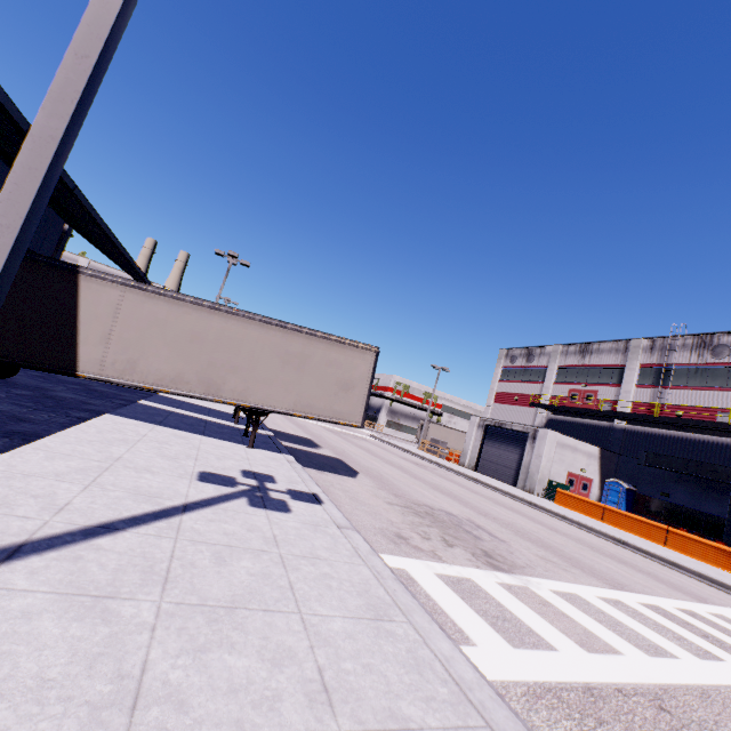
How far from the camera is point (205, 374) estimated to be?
34.8 feet

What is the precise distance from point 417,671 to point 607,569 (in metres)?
10.6

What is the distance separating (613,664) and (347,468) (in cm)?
1055

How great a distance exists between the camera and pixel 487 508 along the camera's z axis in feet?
50.3

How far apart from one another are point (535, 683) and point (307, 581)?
2724 mm

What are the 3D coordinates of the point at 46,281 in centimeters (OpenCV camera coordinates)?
(-808, -212, 925)

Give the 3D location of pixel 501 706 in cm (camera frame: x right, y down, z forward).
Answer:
(113, 283, 304)

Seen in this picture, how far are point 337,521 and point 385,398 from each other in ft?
204

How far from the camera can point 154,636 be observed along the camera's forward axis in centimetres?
269

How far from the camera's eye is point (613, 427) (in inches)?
1207

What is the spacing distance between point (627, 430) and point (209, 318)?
3293cm

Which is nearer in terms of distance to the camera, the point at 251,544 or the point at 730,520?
the point at 251,544

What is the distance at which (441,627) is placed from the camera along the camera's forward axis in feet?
14.6

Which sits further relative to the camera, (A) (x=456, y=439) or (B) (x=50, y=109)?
(A) (x=456, y=439)

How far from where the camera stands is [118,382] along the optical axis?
385 inches

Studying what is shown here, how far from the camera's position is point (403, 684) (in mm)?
2979

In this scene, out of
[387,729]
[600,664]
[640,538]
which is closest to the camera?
[387,729]

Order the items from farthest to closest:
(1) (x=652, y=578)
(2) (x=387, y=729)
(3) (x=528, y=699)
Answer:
1. (1) (x=652, y=578)
2. (3) (x=528, y=699)
3. (2) (x=387, y=729)

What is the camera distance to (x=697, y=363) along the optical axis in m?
27.0

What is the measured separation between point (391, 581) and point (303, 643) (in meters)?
1.93

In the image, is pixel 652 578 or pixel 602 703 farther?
pixel 652 578

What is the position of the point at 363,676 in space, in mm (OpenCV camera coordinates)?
(-14, 2496, 2932)

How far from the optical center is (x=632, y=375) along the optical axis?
101ft
